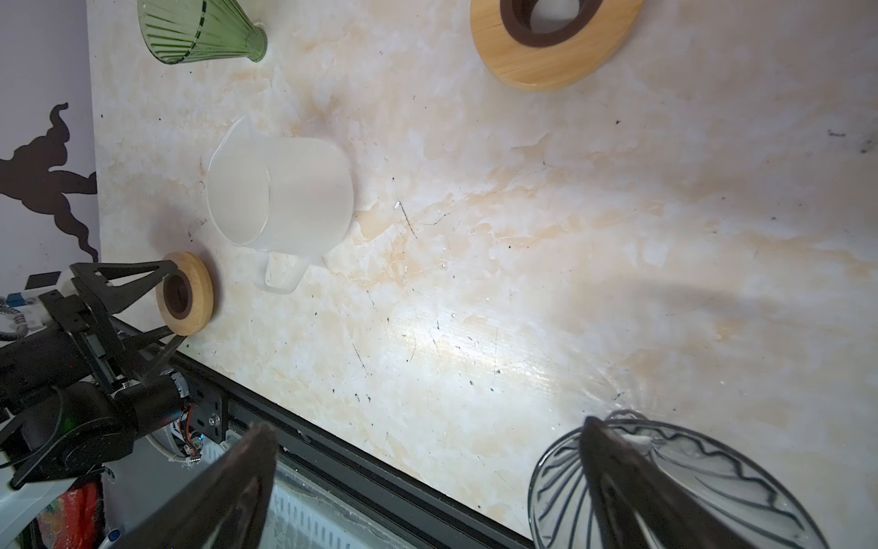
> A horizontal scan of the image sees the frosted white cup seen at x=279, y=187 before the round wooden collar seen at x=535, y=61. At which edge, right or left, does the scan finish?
right
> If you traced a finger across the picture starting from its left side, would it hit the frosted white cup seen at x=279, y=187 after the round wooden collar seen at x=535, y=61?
no
